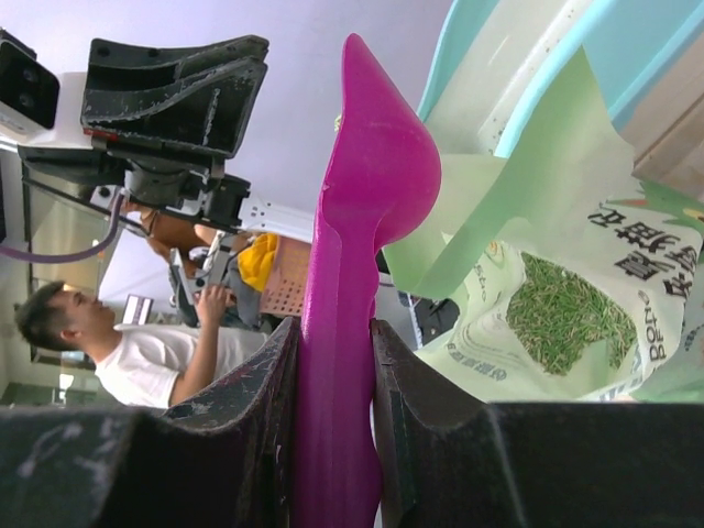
Q: How far does the spot at pixel [218, 384] lie from the point of view of this shot? Answer in mm. No need to be exact.
A: around 88mm
Q: What's the camera's distance to the spot at pixel [43, 54]? Answer in mm. No need to be exact.
A: around 736mm
Q: Looking at this photo, what's the depth of the spot at pixel [702, 155]? Answer in mm. No need to be exact.
A: around 386mm
Q: What is the depth value of the spot at pixel [307, 400]? Answer in mm. No need to be exact.
A: around 112mm
Q: Is the gap between the camera and the spot at pixel [407, 163] smaller than 70mm?
A: no
Q: Give me the range from the camera to the spot at pixel [585, 158]. Answer in mm. No need to be exact.
A: around 267mm
